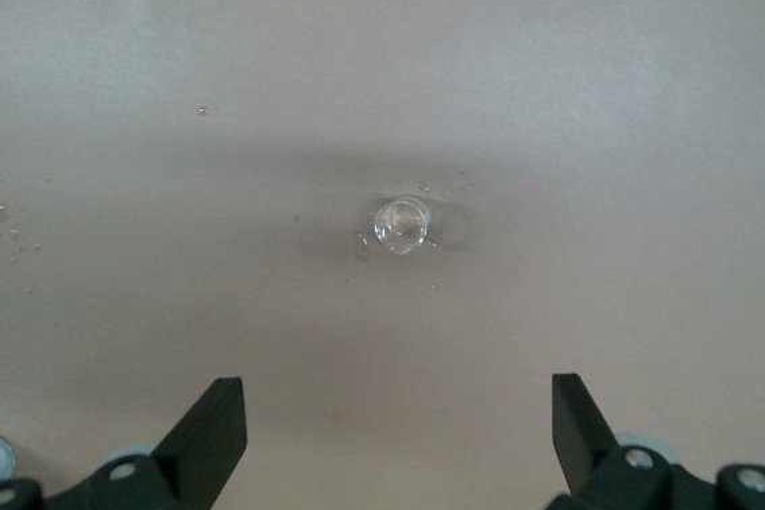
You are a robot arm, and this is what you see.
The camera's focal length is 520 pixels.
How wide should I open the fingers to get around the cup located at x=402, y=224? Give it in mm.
Roughly 59 mm
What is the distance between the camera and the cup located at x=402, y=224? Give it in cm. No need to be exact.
Roughly 57 cm
